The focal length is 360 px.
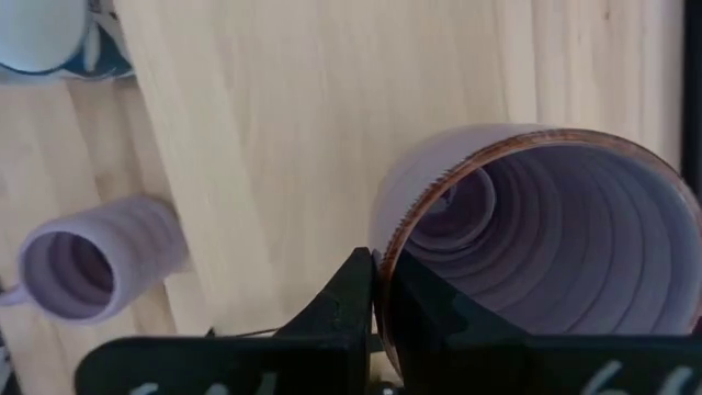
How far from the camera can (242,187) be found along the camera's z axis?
0.206 meters

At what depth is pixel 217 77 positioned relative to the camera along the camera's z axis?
0.195 m

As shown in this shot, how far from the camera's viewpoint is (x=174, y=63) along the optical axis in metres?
0.194

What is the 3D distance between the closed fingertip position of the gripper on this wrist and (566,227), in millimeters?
85

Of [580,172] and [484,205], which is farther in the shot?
[484,205]

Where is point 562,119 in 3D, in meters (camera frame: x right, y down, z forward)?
(0.202, -0.077, 0.337)

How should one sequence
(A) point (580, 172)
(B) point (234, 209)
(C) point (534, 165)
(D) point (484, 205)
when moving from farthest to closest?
(B) point (234, 209)
(D) point (484, 205)
(C) point (534, 165)
(A) point (580, 172)

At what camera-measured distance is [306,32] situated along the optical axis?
19.1 cm

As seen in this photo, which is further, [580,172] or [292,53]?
[292,53]

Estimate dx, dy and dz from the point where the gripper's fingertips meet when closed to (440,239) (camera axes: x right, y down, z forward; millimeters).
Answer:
(39, 3, 85)

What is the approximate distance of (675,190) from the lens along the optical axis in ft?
0.301

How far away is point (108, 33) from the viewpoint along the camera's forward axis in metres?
0.246

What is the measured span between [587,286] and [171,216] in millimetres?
334

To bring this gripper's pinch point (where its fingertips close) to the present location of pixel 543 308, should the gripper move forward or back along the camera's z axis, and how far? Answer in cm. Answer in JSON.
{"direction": "forward", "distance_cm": 3.0}

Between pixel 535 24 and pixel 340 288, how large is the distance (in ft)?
1.145

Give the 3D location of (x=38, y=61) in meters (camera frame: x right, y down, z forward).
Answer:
(-0.202, -0.090, 0.230)

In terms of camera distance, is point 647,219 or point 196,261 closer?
point 647,219

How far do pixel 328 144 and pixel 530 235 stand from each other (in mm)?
112

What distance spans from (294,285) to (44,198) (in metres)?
0.311

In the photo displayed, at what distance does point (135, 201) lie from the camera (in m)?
0.328

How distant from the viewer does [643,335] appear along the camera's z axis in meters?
0.110

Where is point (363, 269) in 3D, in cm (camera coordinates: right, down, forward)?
(0.4, 1.7, 8.9)

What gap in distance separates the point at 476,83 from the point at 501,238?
3.34 inches

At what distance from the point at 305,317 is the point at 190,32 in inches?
7.33

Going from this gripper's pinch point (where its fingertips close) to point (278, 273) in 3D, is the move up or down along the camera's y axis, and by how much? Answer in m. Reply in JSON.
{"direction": "down", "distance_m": 0.025}

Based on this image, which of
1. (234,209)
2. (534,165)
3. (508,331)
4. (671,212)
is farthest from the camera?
(234,209)

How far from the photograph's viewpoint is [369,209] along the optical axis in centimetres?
20.7
